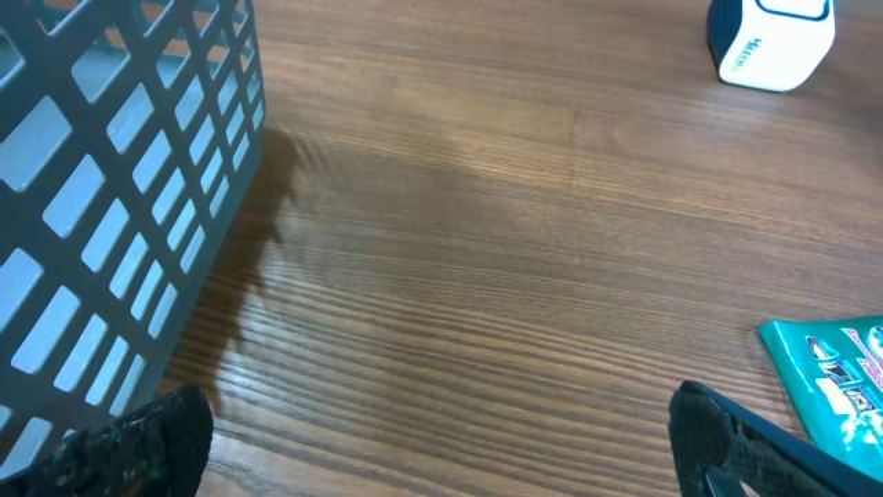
Query: The teal pouch near (825, 354) on the left side of the tool?
Result: No
Query: What's the along-axis gap between the gripper tips and the teal pouch near (825, 354)?
Result: 152mm
